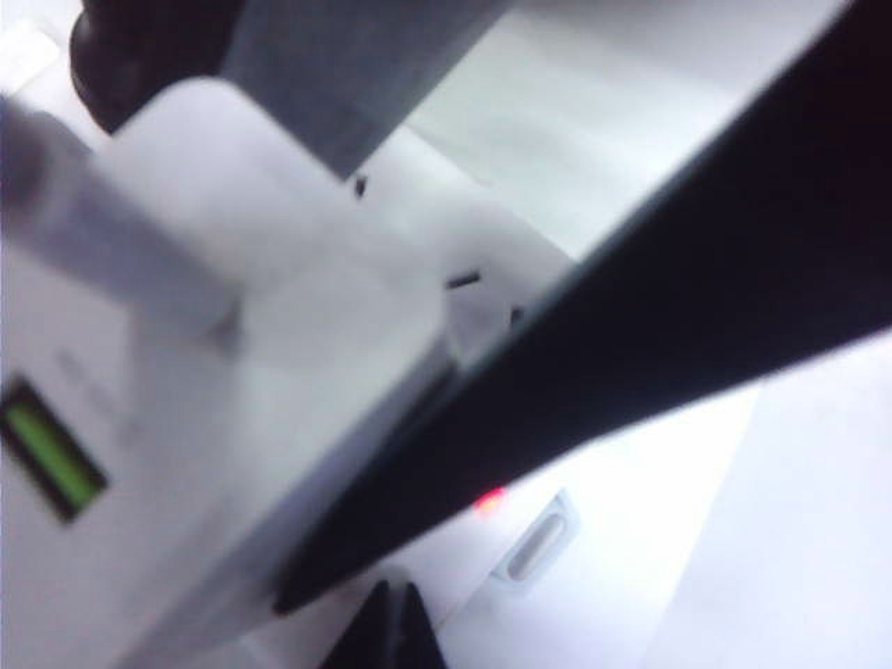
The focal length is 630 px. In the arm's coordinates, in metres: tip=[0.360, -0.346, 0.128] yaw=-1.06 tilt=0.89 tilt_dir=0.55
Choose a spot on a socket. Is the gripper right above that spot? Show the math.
Socket: pixel (535, 547)
Spot straight below the gripper: (395, 589)
Error right in the image ~ 0.023 m
Error up in the image ~ 0.008 m
Image right, in the arm's axes = (cos(yaw), sin(yaw)) = (cos(-1.06), sin(-1.06)) = (0.489, -0.872)
Image up, in the arm's axes = (-sin(yaw), cos(yaw)) = (0.872, 0.489)
Move = error right * image right + error up * image up = 0.023 * (0.489, -0.872) + 0.008 * (0.872, 0.489) = (0.018, -0.016) m
Goal = tip + move = (0.360, -0.346) + (0.018, -0.016) = (0.378, -0.362) m
Length of the move = sqrt(0.018**2 + (-0.016)**2) = 0.024 m
Lined up (within 0.02 m)? 0.024 >= 0.02, so no
